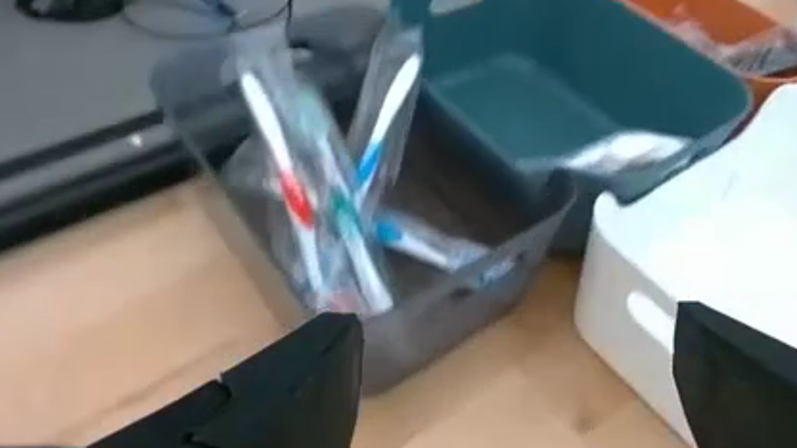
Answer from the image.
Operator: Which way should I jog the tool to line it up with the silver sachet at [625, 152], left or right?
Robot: right
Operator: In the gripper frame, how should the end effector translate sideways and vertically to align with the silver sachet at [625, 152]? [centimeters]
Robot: 7.8 right, 2.7 down
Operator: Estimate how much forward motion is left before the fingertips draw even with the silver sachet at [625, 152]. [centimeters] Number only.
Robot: 22.9
